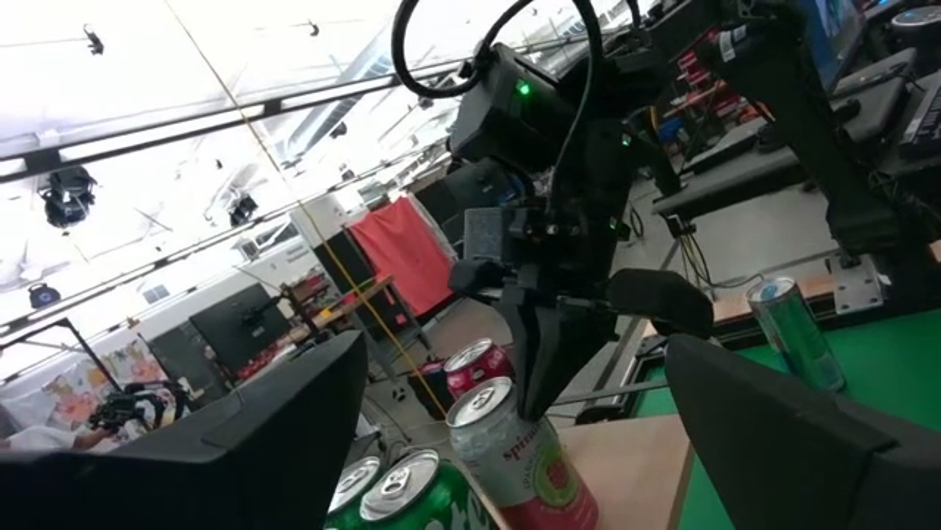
If you slide a sheet of paper down over the printed photo from its top edge, which of the red cola can near (475, 365) or the silver can near (507, 448) gets hidden first?
1: the silver can
2: the red cola can
2
Would `dist(the red cola can near (475, 365)) > dist(the green can near (422, 498))` evaluate to true, with dist measured from the camera?
1: no
2: yes
2
